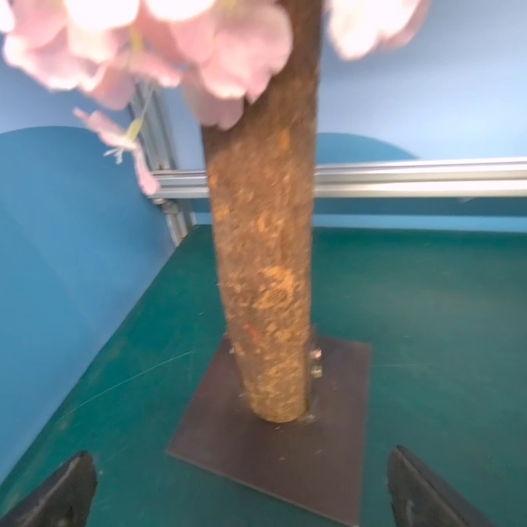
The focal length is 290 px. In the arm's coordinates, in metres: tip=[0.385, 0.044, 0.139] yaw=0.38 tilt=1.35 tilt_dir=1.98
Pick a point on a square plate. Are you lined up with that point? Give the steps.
Square plate: pixel (280, 465)
Going straight down, the gripper lands: below the picture
Error right in the picture ~ 0.008 m
Error up in the picture ~ 0.040 m
Picture right, in the arm's axes = (cos(yaw), sin(yaw)) = (cos(0.38), sin(0.38)) = (0.929, 0.371)
Picture up, in the arm's axes = (-sin(yaw), cos(yaw)) = (-0.371, 0.929)
Move = error right * picture right + error up * picture up = 0.008 * (0.929, 0.371) + 0.040 * (-0.371, 0.929) = (-0.007, 0.040) m
New position = tip + move = (0.385, 0.044) + (-0.007, 0.040) = (0.378, 0.084) m
Length of the move = sqrt((-0.007)**2 + 0.040**2) = 0.041 m
Lined up (within 0.02 m)? 0.041 >= 0.02, so no
